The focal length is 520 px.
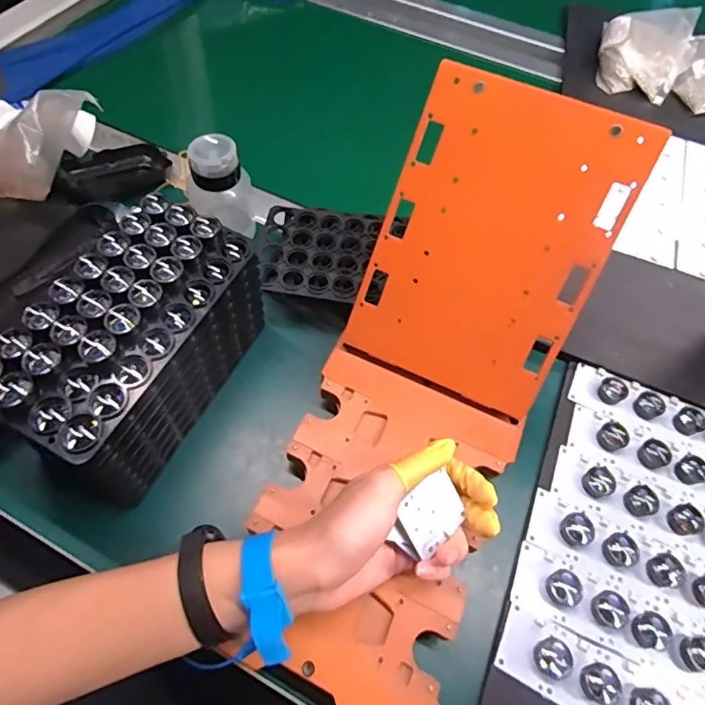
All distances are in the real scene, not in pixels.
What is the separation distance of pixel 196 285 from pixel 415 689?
0.991 ft

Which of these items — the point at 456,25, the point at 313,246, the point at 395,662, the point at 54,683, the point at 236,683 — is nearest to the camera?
the point at 54,683

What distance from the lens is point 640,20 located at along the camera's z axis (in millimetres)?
704

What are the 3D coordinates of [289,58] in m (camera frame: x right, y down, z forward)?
(-0.116, -0.542, 0.887)

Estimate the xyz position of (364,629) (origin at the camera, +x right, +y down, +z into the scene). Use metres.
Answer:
(0.008, 0.181, 0.368)

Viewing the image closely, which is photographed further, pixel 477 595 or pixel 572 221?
pixel 477 595

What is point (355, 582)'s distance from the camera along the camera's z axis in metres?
0.341

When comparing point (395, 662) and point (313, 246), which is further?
point (313, 246)

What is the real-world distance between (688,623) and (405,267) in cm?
32.9

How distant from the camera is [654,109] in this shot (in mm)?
684

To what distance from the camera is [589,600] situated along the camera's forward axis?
404mm

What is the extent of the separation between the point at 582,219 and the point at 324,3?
0.677 meters

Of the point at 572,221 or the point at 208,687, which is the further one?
the point at 208,687

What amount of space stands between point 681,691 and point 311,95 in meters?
0.969

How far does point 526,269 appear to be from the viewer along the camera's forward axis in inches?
15.05

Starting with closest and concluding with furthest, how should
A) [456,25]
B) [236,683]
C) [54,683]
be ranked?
[54,683] < [236,683] < [456,25]

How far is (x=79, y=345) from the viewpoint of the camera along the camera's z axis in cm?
33.0

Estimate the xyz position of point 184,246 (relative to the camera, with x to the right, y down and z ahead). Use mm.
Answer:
(-125, -81, 372)

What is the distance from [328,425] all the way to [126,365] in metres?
0.163

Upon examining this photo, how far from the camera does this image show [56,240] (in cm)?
47.0

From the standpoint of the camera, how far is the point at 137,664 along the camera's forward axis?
32.5 cm

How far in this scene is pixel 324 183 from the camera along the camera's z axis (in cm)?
107.5

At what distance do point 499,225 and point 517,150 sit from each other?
2.13 inches
